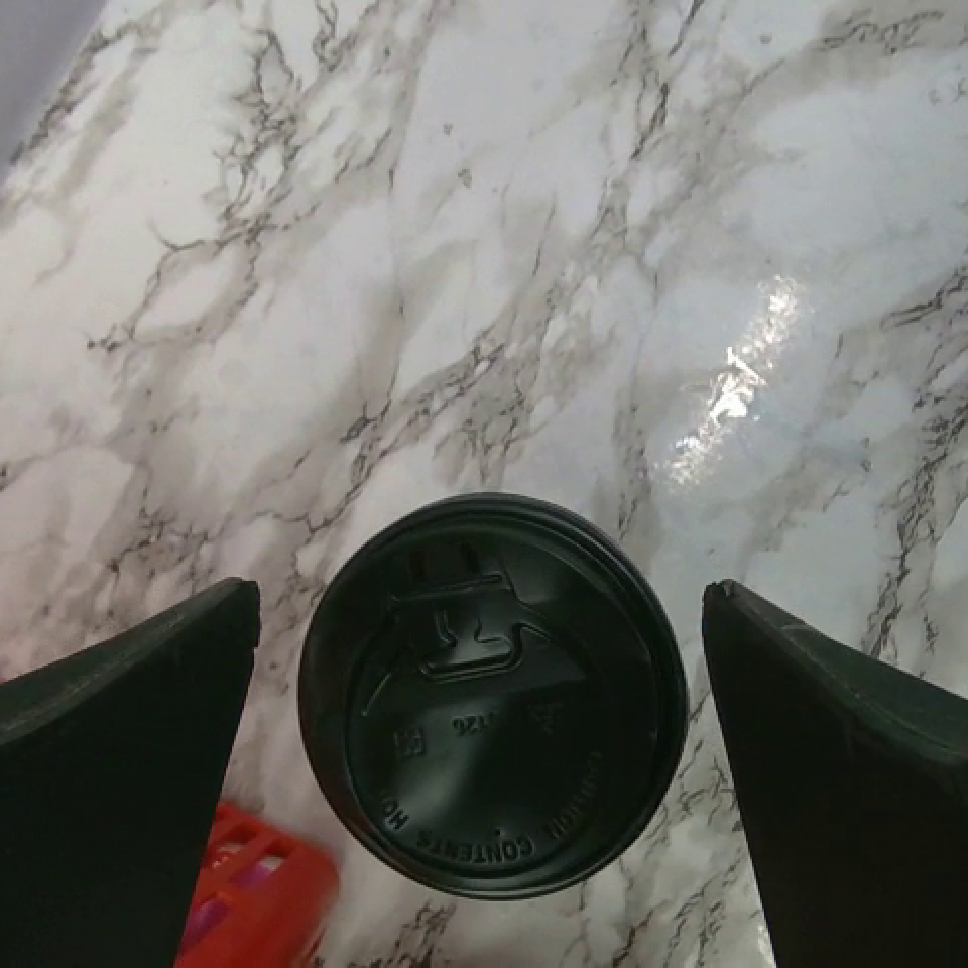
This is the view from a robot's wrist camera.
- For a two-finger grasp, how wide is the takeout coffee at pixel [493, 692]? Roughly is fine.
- 9 cm
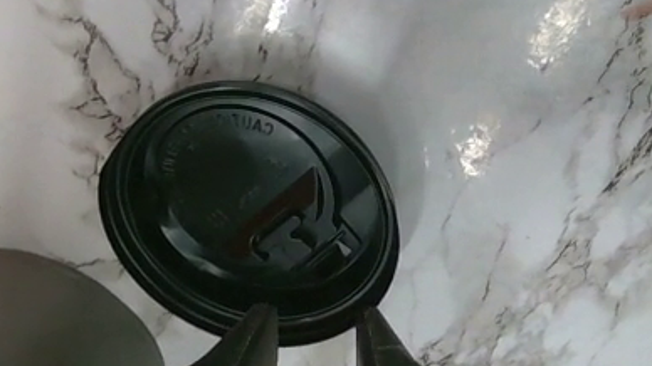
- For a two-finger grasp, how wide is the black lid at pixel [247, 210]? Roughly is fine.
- 9 cm
